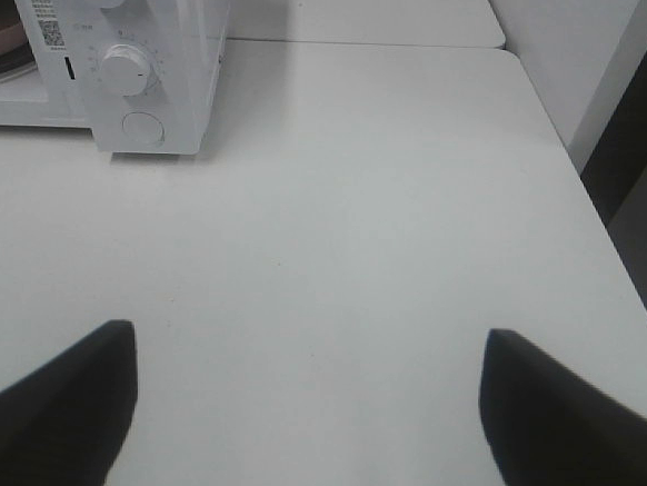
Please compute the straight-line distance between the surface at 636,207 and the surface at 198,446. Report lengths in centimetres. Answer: I'd say 116.1 cm.
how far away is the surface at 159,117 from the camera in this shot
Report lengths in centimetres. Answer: About 47.9 cm.
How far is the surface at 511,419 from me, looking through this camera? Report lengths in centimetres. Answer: The surface at 511,419 sits about 11.3 cm away.
